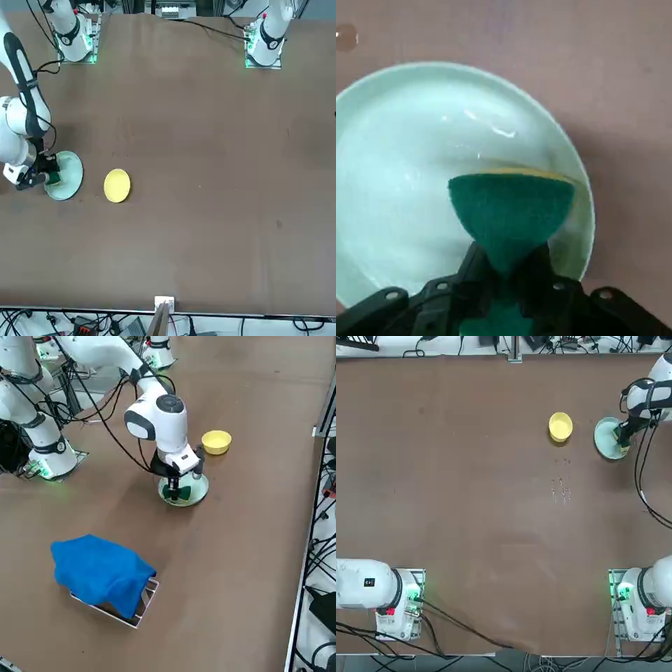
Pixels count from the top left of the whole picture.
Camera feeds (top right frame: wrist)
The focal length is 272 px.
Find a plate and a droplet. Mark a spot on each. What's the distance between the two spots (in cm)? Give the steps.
Plate: pixel (406, 161), depth ≈ 17.3 cm
Droplet: pixel (343, 36), depth ≈ 16.4 cm
Difference in the image plane ≈ 8.4 cm
Depth difference = 17.3 − 16.4 = 0.9 cm
Straight-line distance = √(difference in the image plane² + depth difference²) = √(8.4² + 0.9²) = 8.4 cm
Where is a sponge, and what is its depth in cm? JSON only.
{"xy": [511, 206], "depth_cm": 12.7}
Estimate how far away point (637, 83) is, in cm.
15.5
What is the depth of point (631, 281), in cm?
18.0
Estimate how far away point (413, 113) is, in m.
0.165
